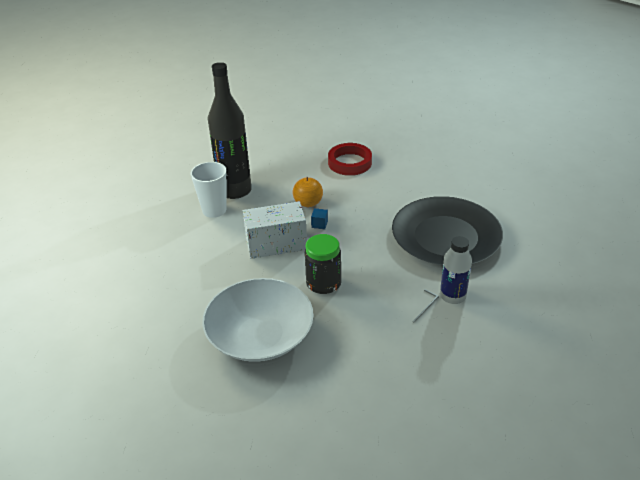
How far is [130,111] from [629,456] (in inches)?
56.46

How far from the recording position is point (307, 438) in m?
1.05

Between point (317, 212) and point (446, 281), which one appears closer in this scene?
point (446, 281)

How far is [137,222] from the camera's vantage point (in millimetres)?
1466

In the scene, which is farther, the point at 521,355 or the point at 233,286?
the point at 233,286

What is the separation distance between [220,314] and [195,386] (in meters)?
0.15

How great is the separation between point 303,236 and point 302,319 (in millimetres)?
212

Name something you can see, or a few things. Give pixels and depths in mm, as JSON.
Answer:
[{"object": "bottle", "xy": [456, 271], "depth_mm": 1205}]

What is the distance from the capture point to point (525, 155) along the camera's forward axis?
64.02 inches

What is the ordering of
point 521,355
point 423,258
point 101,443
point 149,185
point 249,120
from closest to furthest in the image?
point 101,443 → point 521,355 → point 423,258 → point 149,185 → point 249,120

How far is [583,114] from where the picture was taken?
5.790 feet

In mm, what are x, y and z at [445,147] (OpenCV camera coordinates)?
(305, -225, 1662)

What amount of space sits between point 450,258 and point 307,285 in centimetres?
27.3

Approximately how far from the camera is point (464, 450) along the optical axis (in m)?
1.02

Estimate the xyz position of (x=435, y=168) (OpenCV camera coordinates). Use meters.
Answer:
(0.269, -0.167, 1.594)

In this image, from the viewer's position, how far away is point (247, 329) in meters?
1.22

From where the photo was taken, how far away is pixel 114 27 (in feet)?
7.45

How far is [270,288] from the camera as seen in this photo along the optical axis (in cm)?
125.5
